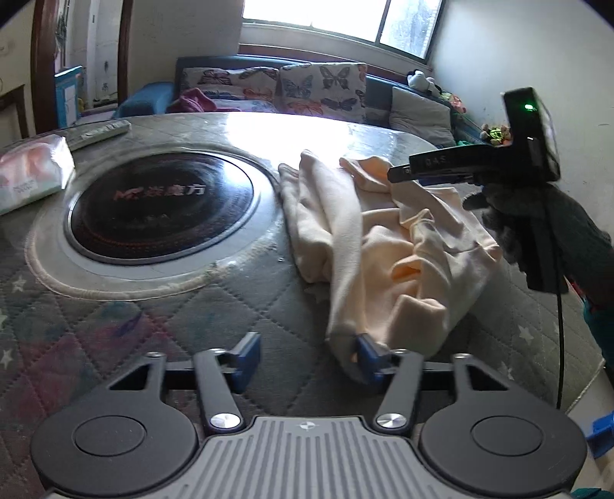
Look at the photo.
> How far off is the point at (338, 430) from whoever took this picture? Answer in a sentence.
From the lens, the point at (338, 430) is about 6.2 cm away.
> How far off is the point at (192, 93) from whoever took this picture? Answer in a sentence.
From the lens, the point at (192, 93) is about 124.2 cm away.
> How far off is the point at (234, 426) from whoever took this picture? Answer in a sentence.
From the lens, the point at (234, 426) is about 6.2 cm away.
